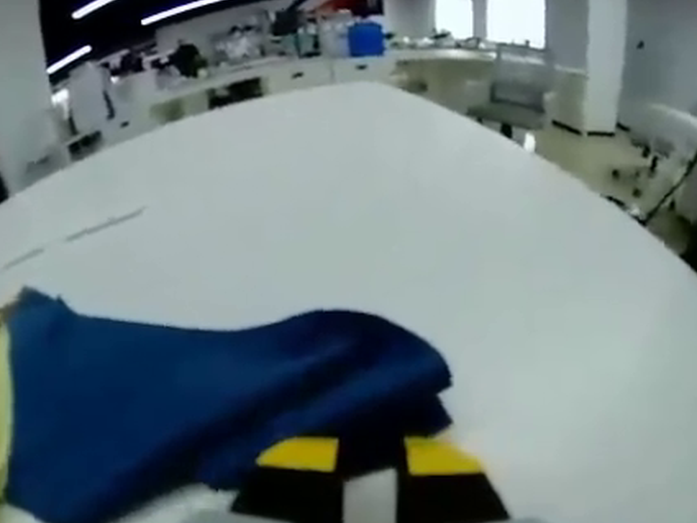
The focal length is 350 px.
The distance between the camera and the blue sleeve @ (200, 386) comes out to 14.0 centimeters.
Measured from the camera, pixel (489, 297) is 17.6 centimeters away.
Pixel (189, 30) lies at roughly 504.4 centimeters from the camera.
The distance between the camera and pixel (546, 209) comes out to 24.6 centimeters.
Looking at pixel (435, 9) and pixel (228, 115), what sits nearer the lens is pixel (228, 115).
